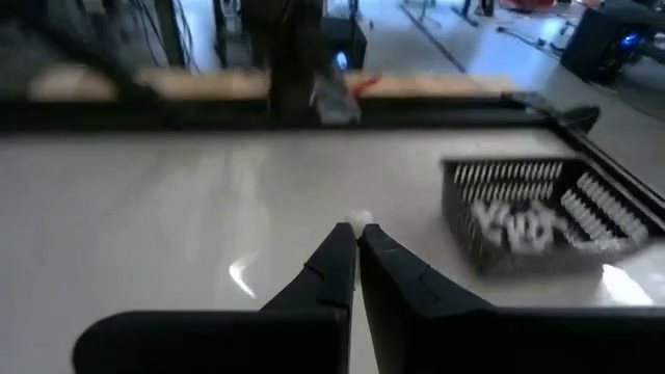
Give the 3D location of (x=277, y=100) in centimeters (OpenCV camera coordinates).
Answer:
(-6.3, -10.4, 40.8)

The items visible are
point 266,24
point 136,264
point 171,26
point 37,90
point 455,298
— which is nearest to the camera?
point 455,298

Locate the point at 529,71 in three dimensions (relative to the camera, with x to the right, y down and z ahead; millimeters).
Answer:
(1694, -983, 2858)

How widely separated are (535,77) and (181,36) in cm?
272.1

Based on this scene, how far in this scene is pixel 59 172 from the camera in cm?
33.4

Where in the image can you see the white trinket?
[360, 217]

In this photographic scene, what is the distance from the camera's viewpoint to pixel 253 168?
361mm

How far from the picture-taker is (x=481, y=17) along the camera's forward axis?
390.1 centimetres

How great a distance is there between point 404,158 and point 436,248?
13.2cm

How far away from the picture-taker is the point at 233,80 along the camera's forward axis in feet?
1.641

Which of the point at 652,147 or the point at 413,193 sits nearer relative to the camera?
the point at 413,193

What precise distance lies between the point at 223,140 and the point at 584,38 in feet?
11.422

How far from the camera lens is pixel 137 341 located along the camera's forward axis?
0.111 ft

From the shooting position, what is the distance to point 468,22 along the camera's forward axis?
149.47 inches

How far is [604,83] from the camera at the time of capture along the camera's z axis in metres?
2.795

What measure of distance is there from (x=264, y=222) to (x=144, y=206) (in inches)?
4.39

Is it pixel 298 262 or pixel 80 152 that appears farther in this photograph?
pixel 80 152

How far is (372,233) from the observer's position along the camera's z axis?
0.097 m

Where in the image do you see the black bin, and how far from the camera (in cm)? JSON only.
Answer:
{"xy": [530, 220], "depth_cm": 32.2}
